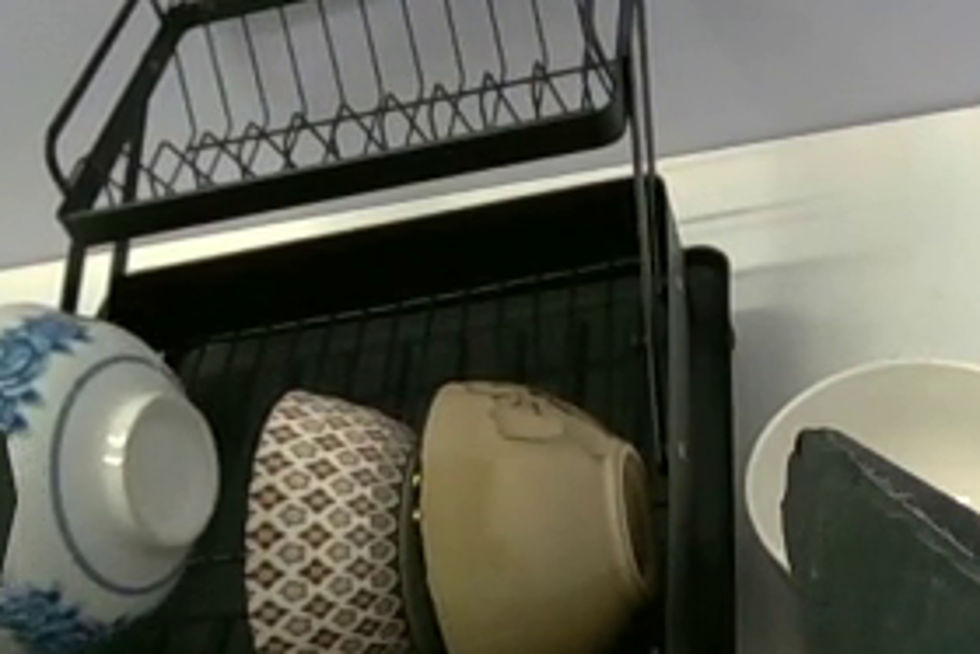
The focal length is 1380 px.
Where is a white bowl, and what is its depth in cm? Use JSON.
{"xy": [110, 449], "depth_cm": 41.1}
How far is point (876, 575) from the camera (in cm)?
11.7
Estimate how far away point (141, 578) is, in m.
0.424
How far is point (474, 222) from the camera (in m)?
0.656
